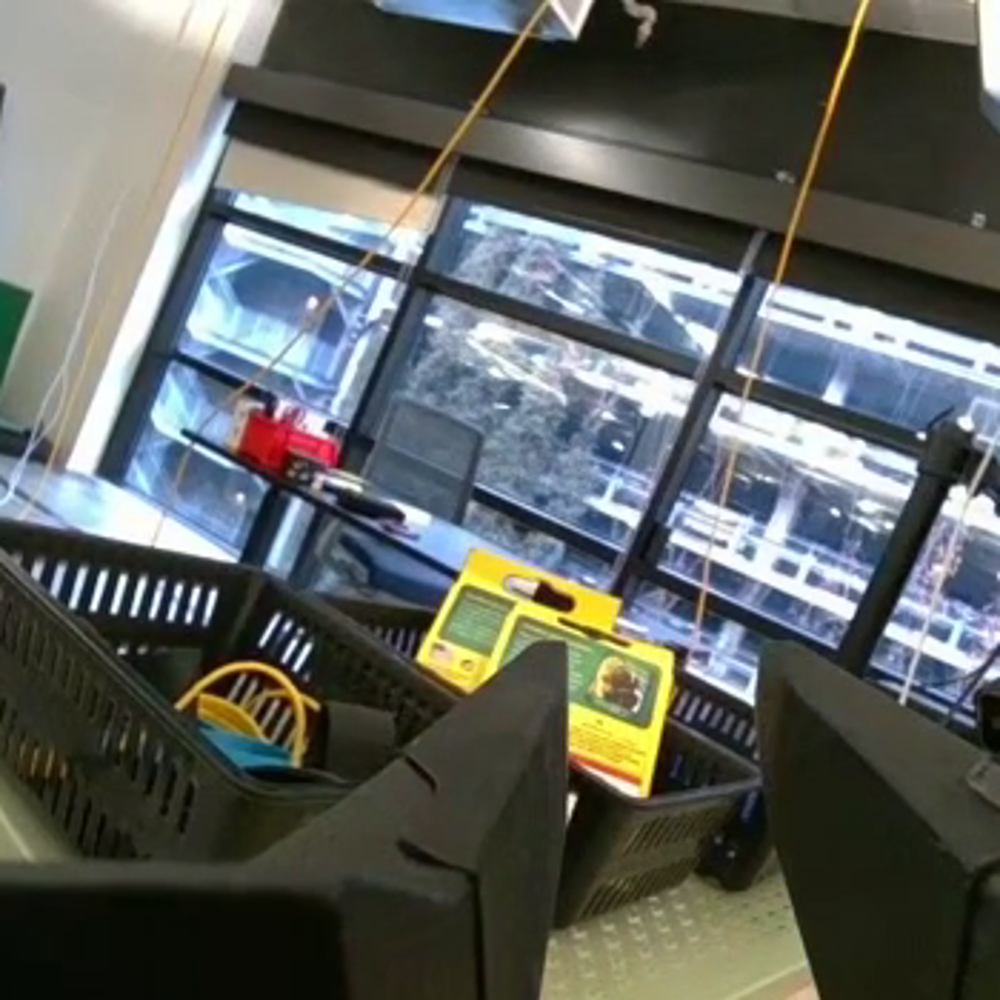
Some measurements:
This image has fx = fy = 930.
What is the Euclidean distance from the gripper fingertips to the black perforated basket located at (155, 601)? It measures 25.8 centimeters.
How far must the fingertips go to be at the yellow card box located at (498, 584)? approx 28.8 centimeters
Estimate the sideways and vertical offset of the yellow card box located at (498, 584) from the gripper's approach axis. Go 4.3 centimeters to the left and 10.3 centimeters down.
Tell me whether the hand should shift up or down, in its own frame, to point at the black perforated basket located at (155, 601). Move the gripper down.
